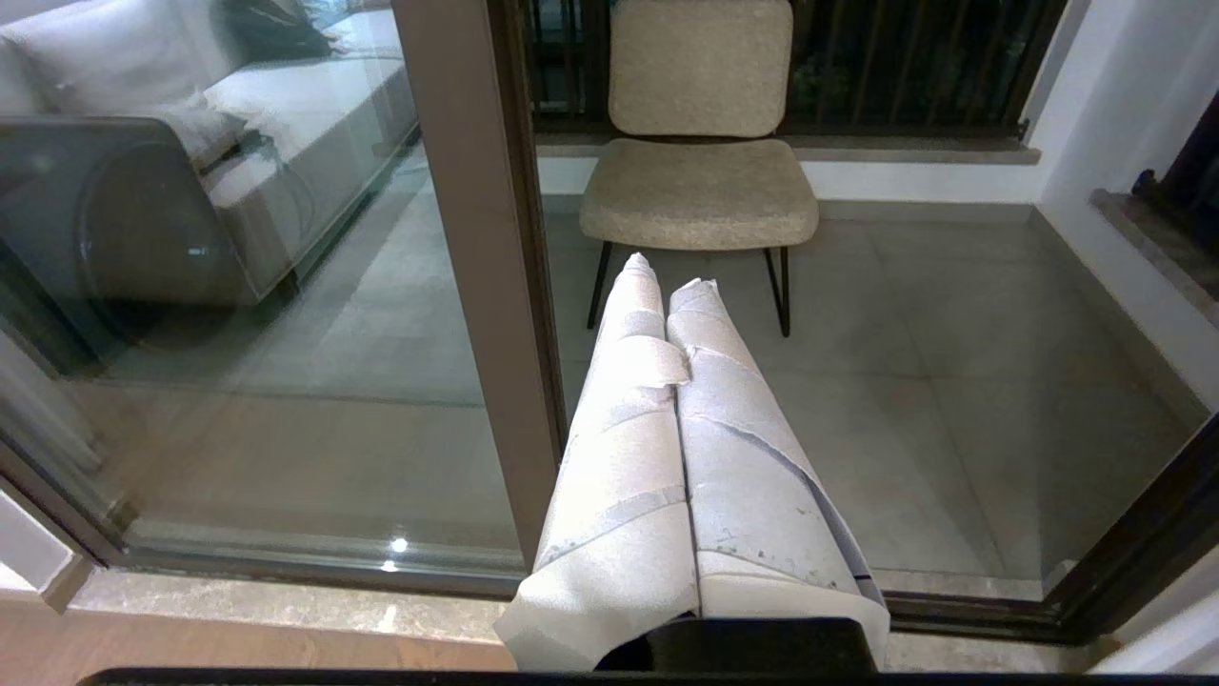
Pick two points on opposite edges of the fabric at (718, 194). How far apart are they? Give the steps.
Real size ≈ 63.3 cm
Opposite edges: (585, 194), (813, 195)
Size in pixels = √((813 − 585)² + (195 − 194)²) = 228 px
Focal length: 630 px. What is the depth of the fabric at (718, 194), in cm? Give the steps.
Depth = focal length × real size ÷ size in pixels = 630 × 63.3 ÷ 228 = 174.9 cm
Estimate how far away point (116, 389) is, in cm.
96.5
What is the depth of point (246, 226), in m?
0.72
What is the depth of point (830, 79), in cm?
219.1
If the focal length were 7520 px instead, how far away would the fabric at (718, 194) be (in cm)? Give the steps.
Depth = focal length × real size ÷ size in pixels = 7520 × 63.3 ÷ 228 = 2087.8 cm
